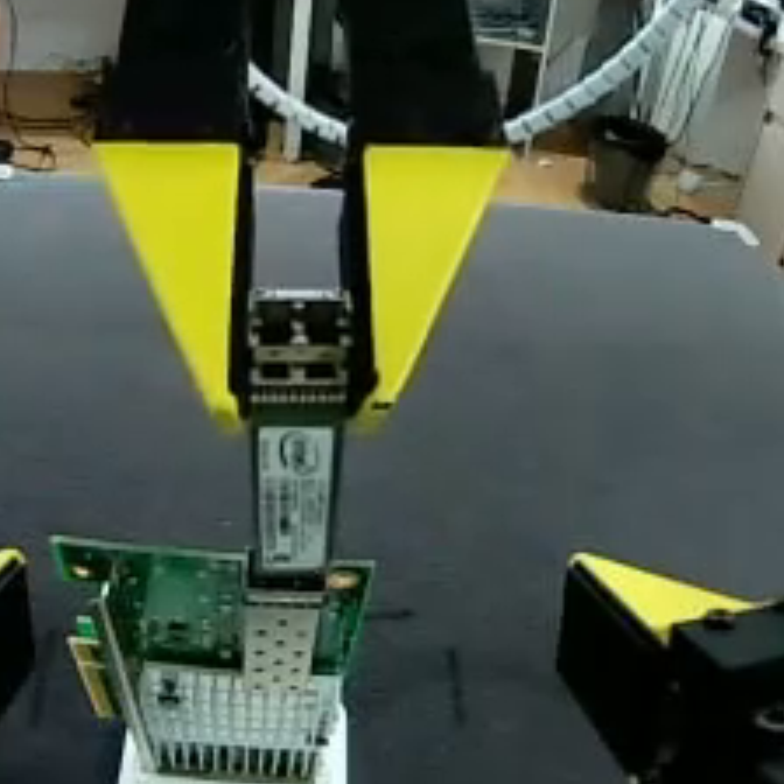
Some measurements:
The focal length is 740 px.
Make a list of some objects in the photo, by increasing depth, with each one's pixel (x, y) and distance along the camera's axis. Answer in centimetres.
- green circuit board: [176, 607], 14.8 cm
- black trash bin: [624, 148], 214.4 cm

